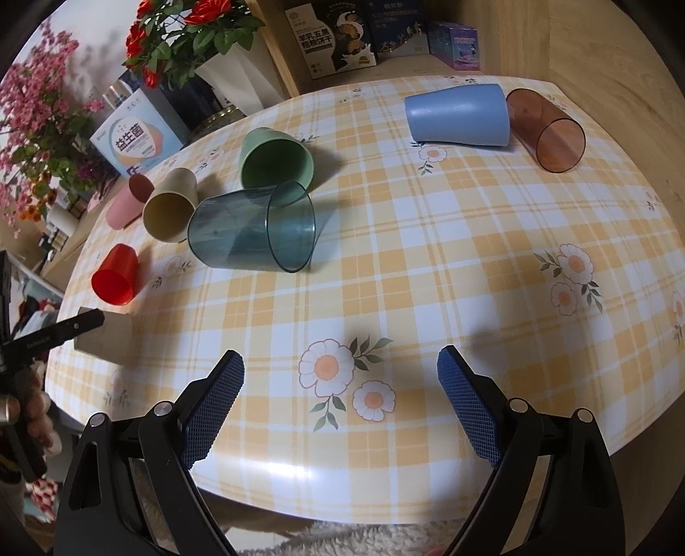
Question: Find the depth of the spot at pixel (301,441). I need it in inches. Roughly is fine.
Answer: 6 inches

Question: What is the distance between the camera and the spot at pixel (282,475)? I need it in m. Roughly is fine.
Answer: 0.14 meters

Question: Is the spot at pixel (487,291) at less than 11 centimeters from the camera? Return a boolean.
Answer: False

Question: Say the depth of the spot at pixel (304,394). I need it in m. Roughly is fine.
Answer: 0.17 meters

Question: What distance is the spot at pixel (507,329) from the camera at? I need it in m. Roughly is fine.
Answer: 0.15 meters

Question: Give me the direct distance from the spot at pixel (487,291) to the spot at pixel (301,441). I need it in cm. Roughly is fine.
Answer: 16 centimeters

